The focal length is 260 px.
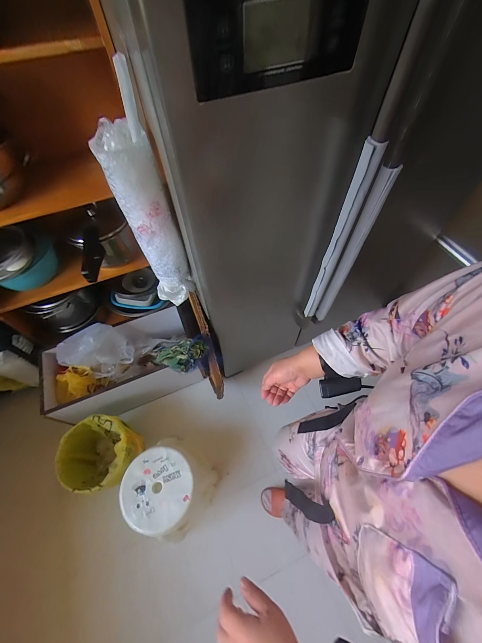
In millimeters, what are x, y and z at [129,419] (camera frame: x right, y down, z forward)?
(-521, 459, 1222)

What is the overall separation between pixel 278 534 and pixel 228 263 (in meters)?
1.159

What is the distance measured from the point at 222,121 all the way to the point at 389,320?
1.804ft

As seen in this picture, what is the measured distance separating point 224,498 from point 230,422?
1.012 feet

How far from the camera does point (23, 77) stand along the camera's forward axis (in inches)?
27.32

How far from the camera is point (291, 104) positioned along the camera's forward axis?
0.446 m

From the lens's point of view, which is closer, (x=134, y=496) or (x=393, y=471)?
(x=393, y=471)

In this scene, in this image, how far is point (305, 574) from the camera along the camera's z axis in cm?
99.7

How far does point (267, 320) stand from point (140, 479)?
83.8 cm

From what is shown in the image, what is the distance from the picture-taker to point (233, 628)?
0.305 m

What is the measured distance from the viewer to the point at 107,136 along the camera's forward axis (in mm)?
500

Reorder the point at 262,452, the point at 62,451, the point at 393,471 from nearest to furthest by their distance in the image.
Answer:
1. the point at 393,471
2. the point at 62,451
3. the point at 262,452

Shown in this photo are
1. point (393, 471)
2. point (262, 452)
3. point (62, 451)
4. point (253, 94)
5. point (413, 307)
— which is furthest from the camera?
point (262, 452)

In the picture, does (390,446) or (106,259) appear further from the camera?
(106,259)

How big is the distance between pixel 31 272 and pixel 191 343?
27.55 inches

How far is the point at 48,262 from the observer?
101.2 cm

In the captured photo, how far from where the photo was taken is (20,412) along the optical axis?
58.09 inches

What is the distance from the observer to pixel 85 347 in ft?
3.397

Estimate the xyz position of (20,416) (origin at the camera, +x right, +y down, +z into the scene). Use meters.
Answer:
(-1.244, 0.533, 1.472)

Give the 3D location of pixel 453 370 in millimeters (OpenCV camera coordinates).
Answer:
(179, 41, 220)

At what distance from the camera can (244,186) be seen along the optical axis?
815 mm

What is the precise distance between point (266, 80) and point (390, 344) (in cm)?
43.0

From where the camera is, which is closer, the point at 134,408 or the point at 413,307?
the point at 413,307
